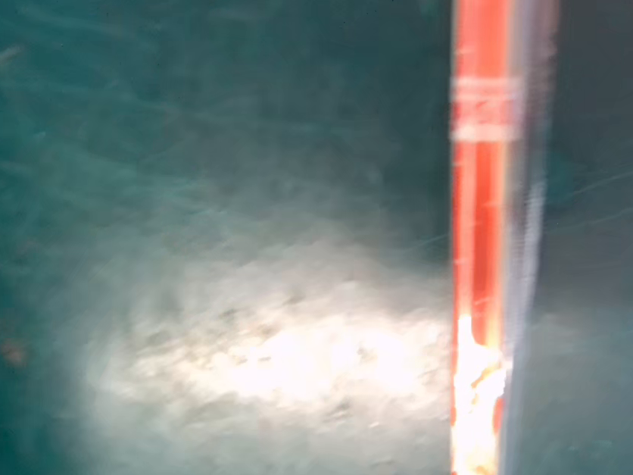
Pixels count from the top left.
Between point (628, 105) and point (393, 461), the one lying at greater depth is point (393, 461).
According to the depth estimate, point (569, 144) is 10.1 centimetres from the camera.
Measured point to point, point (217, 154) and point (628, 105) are 8.9 centimetres apart.
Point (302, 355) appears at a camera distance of 13.1 centimetres.
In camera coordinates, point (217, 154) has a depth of 12.0 centimetres.
